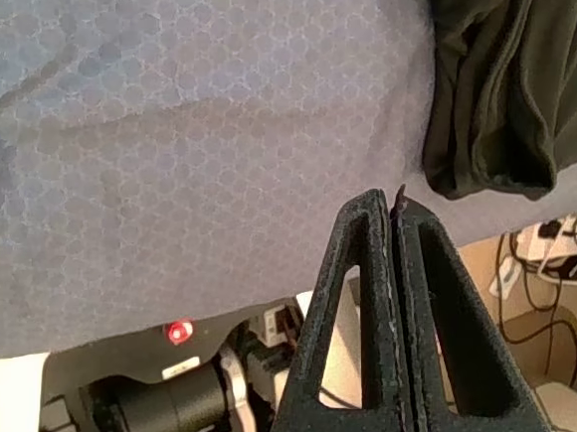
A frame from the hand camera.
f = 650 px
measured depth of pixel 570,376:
1.545m
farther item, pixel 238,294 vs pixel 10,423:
pixel 10,423
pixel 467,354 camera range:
0.094m
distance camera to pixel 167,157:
0.230m
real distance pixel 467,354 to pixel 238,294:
0.214m
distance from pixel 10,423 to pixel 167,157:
0.454m
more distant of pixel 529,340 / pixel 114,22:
pixel 529,340
